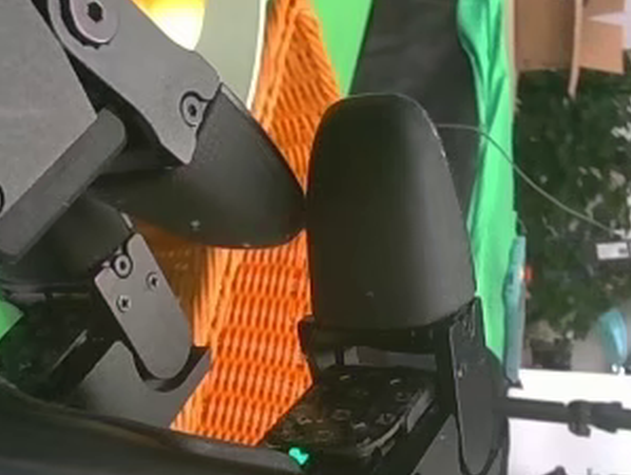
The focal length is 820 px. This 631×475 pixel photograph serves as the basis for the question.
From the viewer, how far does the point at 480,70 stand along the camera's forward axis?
4.100ft

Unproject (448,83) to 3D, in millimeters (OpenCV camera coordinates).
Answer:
(201, -229, 1243)

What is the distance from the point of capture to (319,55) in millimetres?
479

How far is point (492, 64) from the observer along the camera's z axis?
1.272 meters

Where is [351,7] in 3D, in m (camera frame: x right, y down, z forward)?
(0.038, -0.231, 0.852)

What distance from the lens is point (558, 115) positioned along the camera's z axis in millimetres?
4254

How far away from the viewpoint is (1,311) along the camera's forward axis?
34.5 cm

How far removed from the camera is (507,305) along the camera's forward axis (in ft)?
5.593

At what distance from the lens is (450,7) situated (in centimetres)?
130.9

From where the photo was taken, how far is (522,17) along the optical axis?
2349 millimetres

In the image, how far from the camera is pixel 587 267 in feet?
4.283
